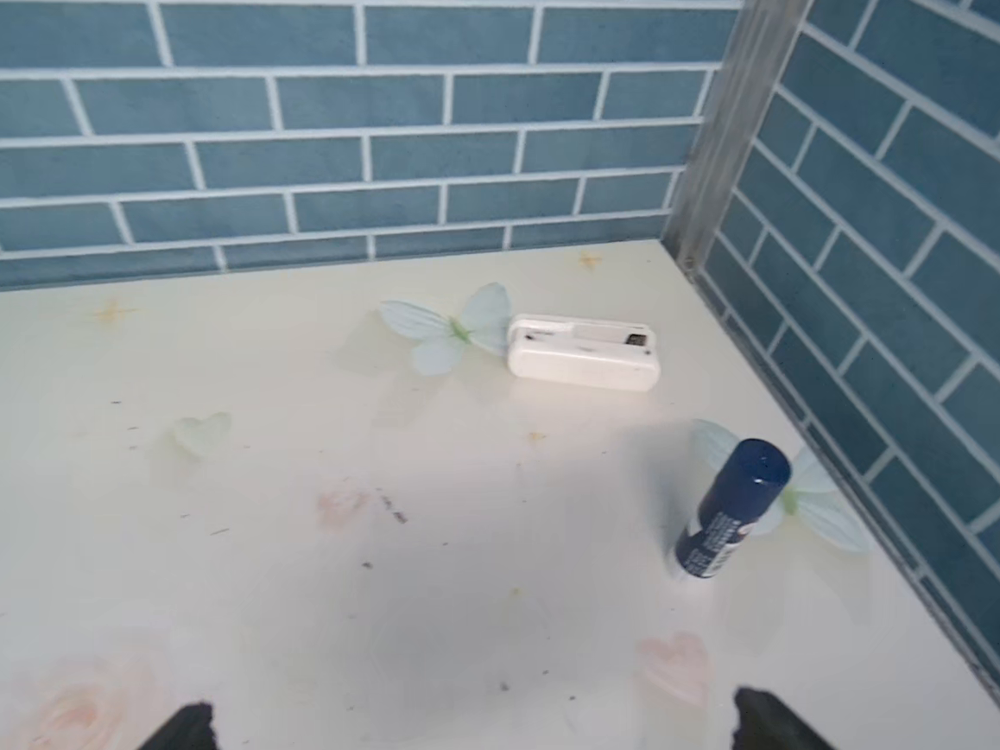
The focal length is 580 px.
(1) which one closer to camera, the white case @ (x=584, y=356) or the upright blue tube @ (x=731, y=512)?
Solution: upright blue tube
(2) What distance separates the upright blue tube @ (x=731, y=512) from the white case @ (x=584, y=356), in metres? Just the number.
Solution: 0.153
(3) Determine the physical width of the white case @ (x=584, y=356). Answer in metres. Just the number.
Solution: 0.045
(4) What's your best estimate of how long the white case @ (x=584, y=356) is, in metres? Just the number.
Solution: 0.105
